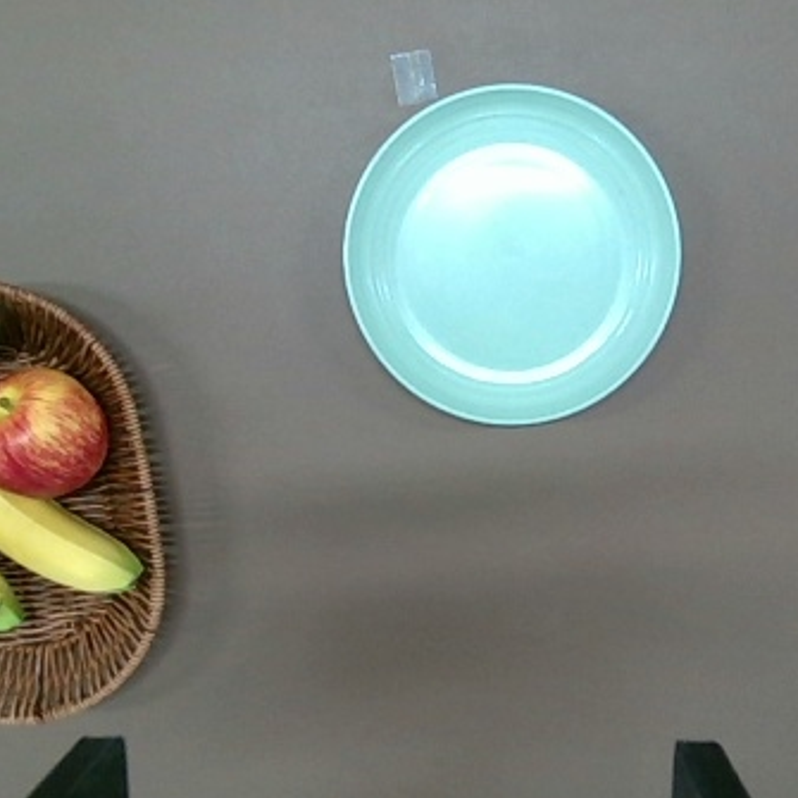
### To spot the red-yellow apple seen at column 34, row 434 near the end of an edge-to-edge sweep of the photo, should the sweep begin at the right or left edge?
right

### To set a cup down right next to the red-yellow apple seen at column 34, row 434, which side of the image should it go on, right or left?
left

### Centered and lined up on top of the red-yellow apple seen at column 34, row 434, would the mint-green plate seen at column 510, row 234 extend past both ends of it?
yes

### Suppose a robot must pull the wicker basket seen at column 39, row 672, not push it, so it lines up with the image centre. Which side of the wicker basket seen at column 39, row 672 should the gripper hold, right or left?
right

